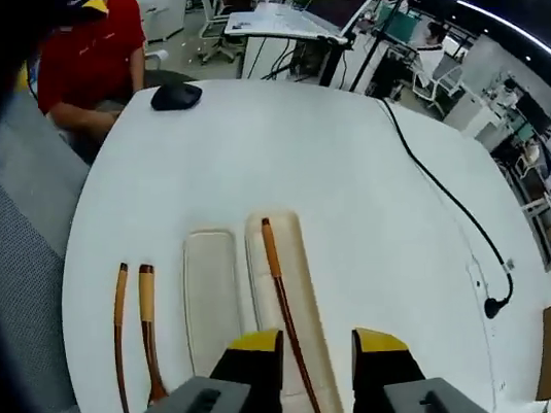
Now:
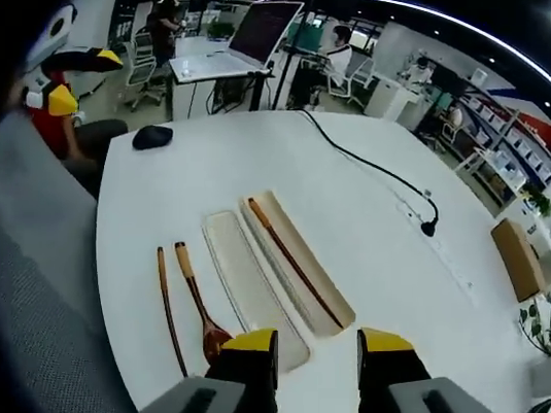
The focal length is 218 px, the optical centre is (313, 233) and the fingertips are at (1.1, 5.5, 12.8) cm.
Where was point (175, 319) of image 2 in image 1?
[125, 371]
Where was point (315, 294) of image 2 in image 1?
[308, 384]
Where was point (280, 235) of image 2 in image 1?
[288, 291]
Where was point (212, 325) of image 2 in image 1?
[163, 396]
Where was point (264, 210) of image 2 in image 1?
[278, 244]
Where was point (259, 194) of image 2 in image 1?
[281, 213]
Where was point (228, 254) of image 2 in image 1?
[204, 304]
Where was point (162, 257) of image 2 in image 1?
[123, 279]
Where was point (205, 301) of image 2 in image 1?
[159, 360]
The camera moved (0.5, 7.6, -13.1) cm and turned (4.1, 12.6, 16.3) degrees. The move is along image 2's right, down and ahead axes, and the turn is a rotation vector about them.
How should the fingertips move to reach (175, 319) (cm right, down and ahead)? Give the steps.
Same point in image 1: (125, 371)
Lens distortion: too large to triangulate
Depth ≈ 20.1 cm
Right of the camera ≈ -16.0 cm
Down from the camera ≈ 10.0 cm
From the fingertips = (right, down, depth) − fingertips = (-16.0, 10.0, 20.1) − (1.1, 5.5, 12.8) = (-17.1, 4.5, 7.3) cm
Between the fingers? no
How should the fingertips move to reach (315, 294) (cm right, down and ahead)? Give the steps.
Same point in image 1: (308, 384)
Lens distortion: too large to triangulate
Depth ≈ 26.9 cm
Right of the camera = (x − centre x) × depth / focal length = (315 − 313) × 26.9 / 218 = 0.2 cm
Down from the camera = (y − centre y) × depth / focal length = (294 − 233) × 26.9 / 218 = 7.5 cm
From the fingertips = (right, down, depth) − fingertips = (0.2, 7.5, 26.9) − (1.1, 5.5, 12.8) = (-0.9, 2.0, 14.1) cm
Between the fingers? no
